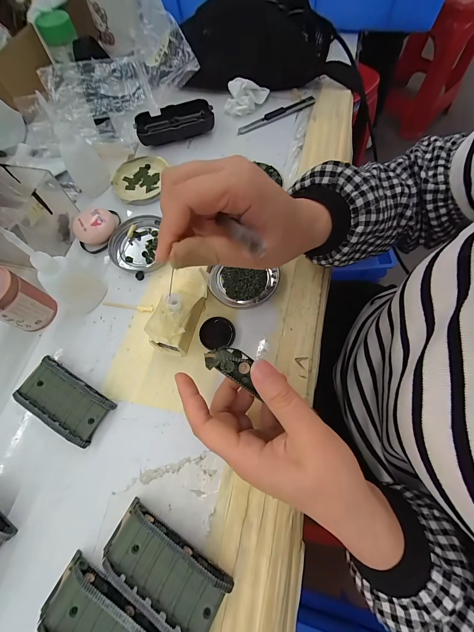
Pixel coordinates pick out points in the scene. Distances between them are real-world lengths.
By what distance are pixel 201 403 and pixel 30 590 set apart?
0.210 metres

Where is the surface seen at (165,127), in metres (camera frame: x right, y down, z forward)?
(-0.109, -0.286, 0.404)

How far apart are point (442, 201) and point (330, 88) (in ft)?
0.986

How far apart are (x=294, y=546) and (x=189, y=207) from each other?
26.4 centimetres

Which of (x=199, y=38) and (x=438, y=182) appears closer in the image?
(x=438, y=182)

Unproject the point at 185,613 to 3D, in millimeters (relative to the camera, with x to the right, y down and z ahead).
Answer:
(-36, 208, 186)

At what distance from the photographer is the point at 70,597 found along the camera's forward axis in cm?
19.8

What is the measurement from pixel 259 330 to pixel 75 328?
20.1 centimetres

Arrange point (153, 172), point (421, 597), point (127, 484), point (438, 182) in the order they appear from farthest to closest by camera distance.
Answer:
point (153, 172) > point (438, 182) > point (127, 484) > point (421, 597)

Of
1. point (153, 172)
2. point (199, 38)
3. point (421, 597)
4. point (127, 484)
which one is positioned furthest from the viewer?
point (199, 38)

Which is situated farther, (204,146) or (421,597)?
(204,146)

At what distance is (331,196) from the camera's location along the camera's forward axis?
23.3cm

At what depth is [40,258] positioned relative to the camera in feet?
0.754

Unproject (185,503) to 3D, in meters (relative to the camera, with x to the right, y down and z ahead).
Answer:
(-0.044, 0.159, 0.226)

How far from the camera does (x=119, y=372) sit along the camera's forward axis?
0.888ft

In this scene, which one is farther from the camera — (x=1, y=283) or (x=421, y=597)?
(x=1, y=283)

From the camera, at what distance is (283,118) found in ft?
1.321

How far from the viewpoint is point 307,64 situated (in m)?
0.437

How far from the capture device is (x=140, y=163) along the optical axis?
376 millimetres

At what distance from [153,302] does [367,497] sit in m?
0.253

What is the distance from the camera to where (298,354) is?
26.6cm

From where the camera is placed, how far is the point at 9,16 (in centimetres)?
38.9

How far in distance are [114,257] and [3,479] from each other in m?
0.239
